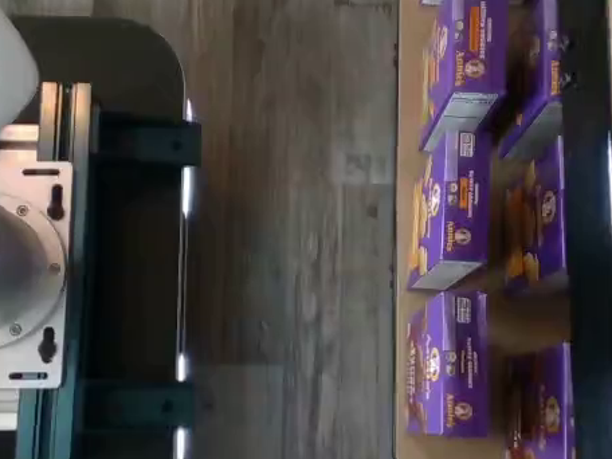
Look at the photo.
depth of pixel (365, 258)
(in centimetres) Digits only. 109.3
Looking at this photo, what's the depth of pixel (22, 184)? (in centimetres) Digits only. 67.2
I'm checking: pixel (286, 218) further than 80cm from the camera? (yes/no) Yes.
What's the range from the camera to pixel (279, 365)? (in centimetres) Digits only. 105.4
